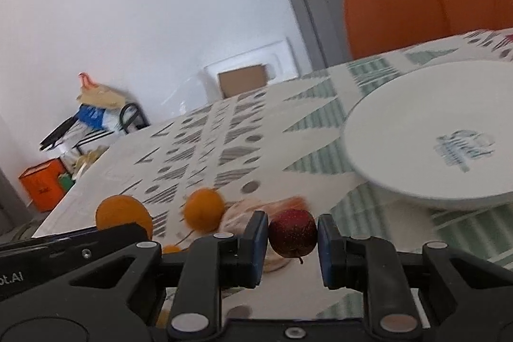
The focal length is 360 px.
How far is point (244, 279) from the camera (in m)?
0.093
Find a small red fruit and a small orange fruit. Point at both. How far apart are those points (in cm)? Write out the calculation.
Small red fruit: at (291, 232), depth ~ 12.6 cm
Small orange fruit: at (204, 206), depth ~ 28.6 cm
Offset in the image plane ~ 7.8 cm
Depth offset = 28.6 - 12.6 = 16.0 cm
Total distance = sqrt(offset in the image plane**2 + depth offset**2) = sqrt(7.8**2 + 16.0**2) = 17.8 cm
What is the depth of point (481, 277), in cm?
7.2
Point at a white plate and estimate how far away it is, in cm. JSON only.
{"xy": [456, 135], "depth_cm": 28.7}
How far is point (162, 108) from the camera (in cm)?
189.8
